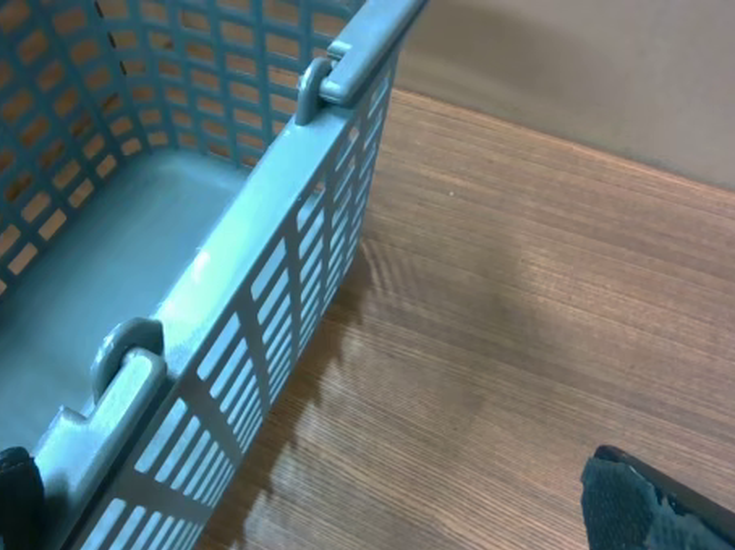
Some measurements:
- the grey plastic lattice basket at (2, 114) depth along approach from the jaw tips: 30.0cm
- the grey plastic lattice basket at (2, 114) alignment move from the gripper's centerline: left 21.3cm and up 2.5cm
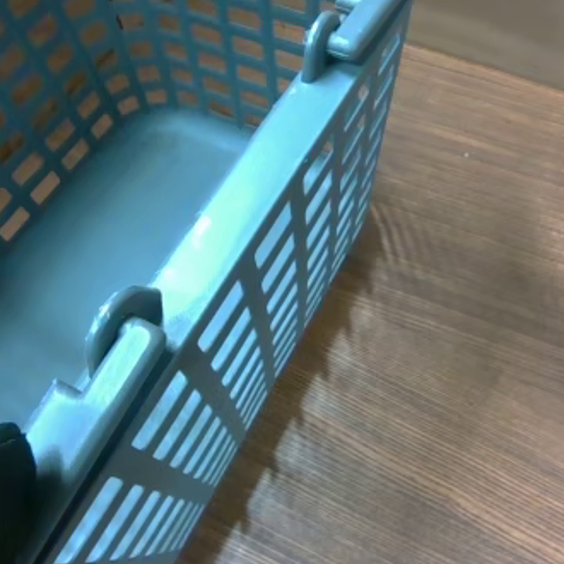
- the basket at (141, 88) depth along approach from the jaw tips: 41.7cm
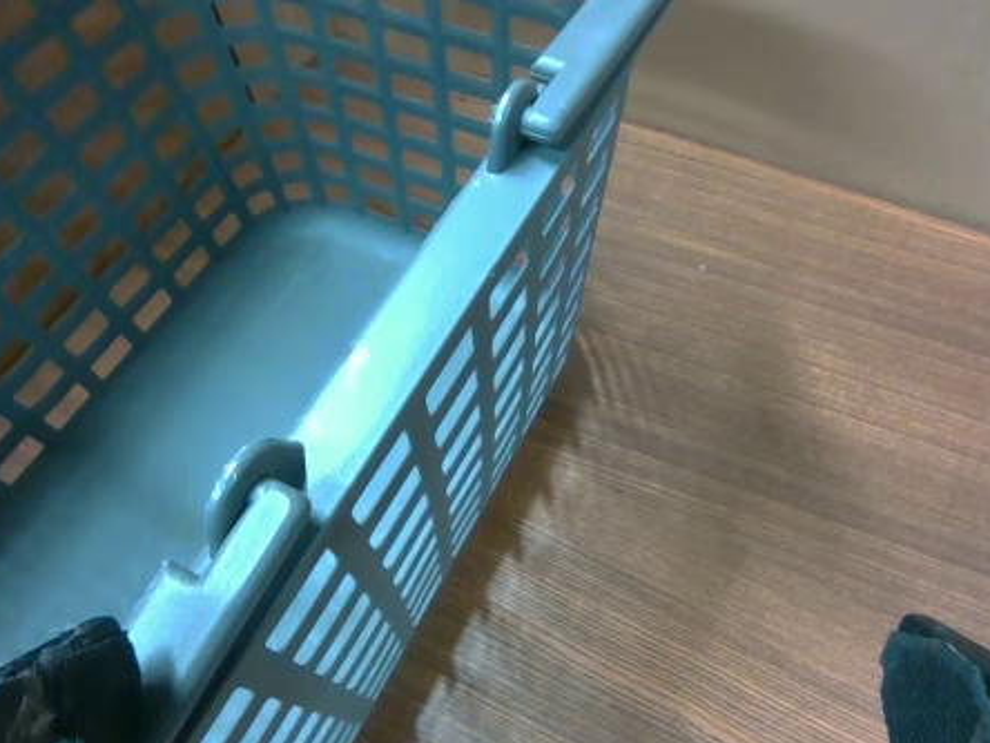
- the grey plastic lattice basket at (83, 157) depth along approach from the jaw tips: 29.5cm
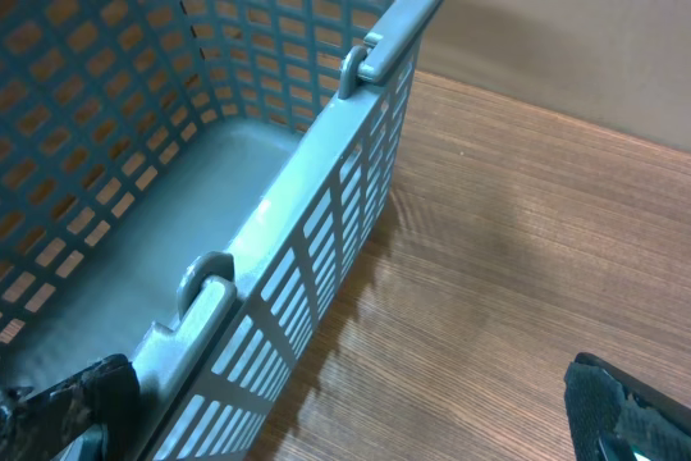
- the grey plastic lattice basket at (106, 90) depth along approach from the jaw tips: 29.7cm
